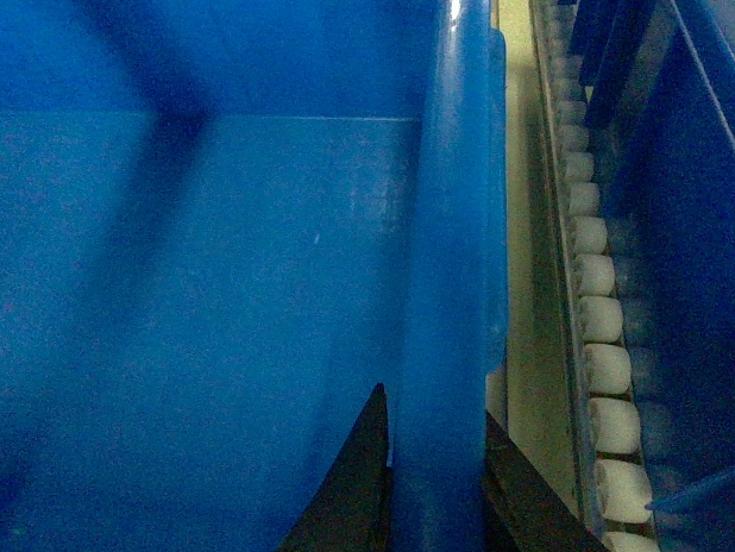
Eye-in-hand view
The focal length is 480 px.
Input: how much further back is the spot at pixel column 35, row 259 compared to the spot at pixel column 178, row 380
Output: Around 1.8 inches.
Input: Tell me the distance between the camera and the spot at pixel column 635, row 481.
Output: Around 9.9 inches.
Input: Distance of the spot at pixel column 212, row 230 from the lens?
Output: Around 11.5 inches.
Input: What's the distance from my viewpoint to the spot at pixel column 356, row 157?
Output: Around 12.3 inches.
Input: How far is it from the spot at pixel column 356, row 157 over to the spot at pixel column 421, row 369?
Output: Around 9.7 inches.
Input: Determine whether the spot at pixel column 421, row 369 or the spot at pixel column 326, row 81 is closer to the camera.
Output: The spot at pixel column 421, row 369.
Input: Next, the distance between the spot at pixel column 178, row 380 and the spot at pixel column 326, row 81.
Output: Around 7.9 inches.
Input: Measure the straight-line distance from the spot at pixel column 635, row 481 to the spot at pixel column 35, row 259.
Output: Around 14.9 inches.
